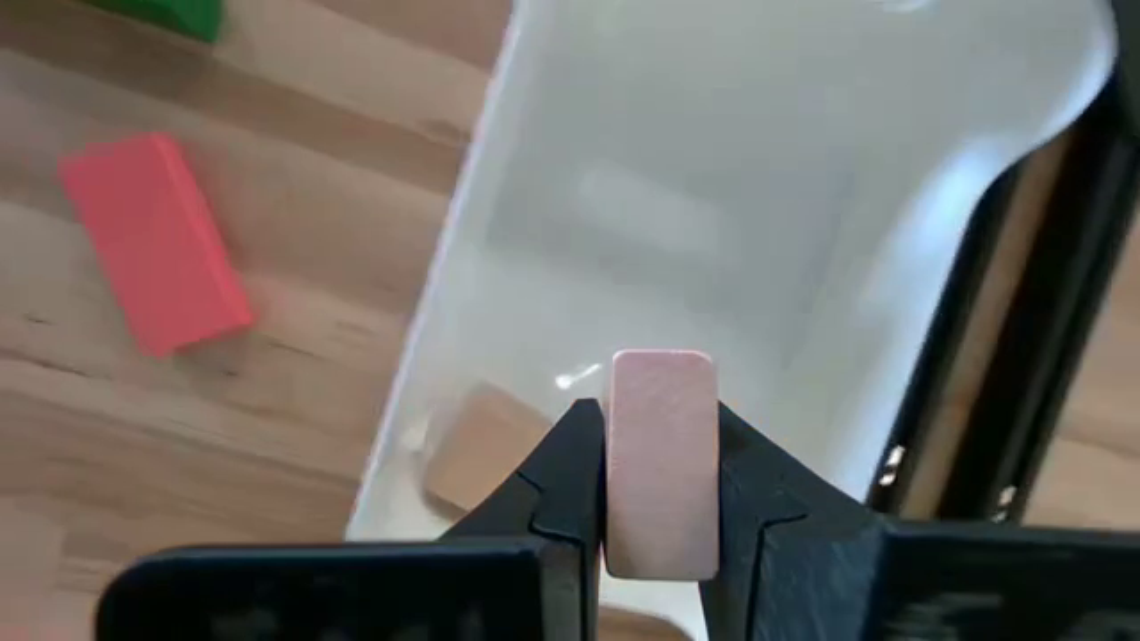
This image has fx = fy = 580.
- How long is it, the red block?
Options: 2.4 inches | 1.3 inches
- 2.4 inches
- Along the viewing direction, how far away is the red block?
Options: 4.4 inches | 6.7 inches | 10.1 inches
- 6.7 inches
